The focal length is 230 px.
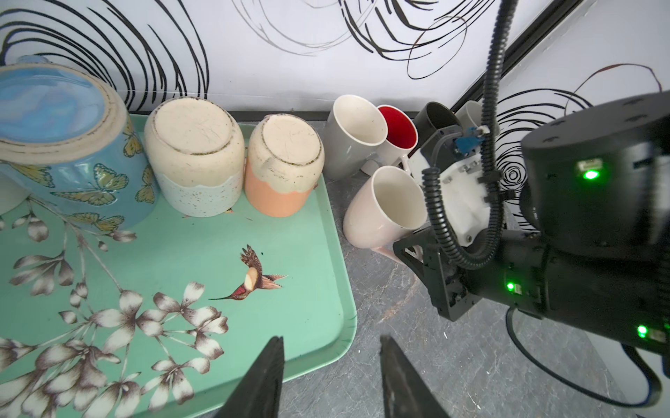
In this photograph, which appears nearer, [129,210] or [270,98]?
[129,210]

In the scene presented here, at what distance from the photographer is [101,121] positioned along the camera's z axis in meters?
0.169

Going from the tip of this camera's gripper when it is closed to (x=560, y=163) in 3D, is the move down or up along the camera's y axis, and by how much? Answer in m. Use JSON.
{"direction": "up", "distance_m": 0.072}

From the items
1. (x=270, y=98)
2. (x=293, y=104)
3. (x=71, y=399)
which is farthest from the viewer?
(x=293, y=104)

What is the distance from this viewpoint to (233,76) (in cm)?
34.9

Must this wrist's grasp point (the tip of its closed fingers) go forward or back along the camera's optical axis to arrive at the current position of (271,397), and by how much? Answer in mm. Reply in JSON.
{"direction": "back", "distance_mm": 19}

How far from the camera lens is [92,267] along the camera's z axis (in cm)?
22.2

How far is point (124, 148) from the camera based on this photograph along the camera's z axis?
18.4 centimetres

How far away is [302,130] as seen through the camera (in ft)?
0.887

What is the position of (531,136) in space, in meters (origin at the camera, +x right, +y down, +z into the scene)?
(0.114, -0.040, 0.134)

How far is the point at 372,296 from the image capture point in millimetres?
326

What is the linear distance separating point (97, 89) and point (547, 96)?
2.396 feet

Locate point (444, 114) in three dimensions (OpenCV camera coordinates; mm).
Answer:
(203, -165, 427)

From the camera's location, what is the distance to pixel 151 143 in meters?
0.200

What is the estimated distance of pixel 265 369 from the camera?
0.240 ft

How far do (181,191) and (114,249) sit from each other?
8.9 centimetres

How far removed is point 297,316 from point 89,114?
0.814ft

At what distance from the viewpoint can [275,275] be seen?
0.284m

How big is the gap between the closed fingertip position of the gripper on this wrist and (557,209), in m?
0.131

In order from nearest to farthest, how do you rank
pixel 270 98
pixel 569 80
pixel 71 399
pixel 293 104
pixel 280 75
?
1. pixel 71 399
2. pixel 280 75
3. pixel 270 98
4. pixel 293 104
5. pixel 569 80

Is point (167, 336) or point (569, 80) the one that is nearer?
point (167, 336)

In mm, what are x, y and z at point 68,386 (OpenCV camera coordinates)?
(-213, 132, 188)

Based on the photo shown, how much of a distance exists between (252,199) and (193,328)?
143 millimetres

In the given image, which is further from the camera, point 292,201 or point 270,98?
point 270,98

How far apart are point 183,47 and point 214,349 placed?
13.23 inches

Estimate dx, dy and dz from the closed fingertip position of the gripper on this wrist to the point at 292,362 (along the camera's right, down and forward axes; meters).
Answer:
(-0.043, 0.102, 0.157)

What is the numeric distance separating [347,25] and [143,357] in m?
0.451
